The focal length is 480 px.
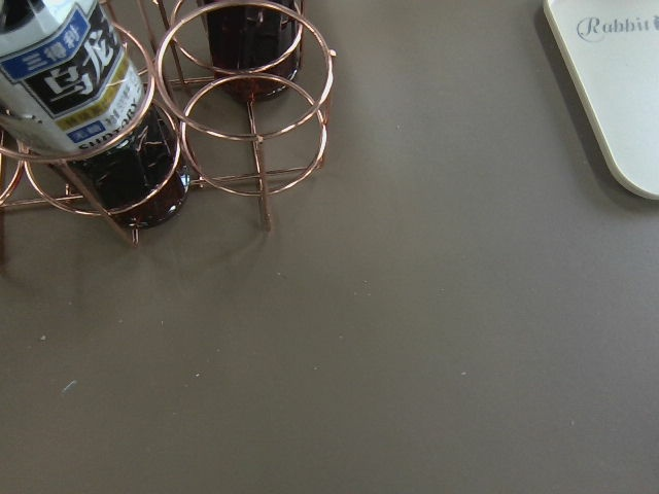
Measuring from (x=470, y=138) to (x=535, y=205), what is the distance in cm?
7.2

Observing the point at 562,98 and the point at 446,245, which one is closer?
the point at 446,245

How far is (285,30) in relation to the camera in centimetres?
31.4

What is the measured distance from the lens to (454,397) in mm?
304

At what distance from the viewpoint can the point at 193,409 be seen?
0.29m

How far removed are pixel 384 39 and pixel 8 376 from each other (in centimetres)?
36.5

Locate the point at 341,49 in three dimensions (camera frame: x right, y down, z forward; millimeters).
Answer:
(9, -164, 393)

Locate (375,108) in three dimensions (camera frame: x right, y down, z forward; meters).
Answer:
(0.035, -0.111, 0.375)

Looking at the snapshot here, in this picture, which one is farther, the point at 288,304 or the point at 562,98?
the point at 562,98

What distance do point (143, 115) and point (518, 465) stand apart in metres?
0.29

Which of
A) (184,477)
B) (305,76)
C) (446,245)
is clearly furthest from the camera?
(305,76)

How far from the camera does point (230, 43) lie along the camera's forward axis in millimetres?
309

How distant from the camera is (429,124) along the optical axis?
375 mm

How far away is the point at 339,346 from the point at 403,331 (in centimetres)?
4.4

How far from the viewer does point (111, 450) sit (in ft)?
0.91

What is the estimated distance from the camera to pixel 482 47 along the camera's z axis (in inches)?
16.02

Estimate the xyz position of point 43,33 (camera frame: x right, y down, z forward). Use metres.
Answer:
(-0.097, -0.073, 0.161)

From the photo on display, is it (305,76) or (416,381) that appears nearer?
(416,381)

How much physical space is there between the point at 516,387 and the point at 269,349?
161mm

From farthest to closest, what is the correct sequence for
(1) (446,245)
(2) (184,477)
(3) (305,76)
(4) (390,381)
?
(3) (305,76)
(1) (446,245)
(4) (390,381)
(2) (184,477)

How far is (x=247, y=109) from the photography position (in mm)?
363

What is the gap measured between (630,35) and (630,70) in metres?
0.04

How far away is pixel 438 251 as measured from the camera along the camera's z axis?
33.8 centimetres
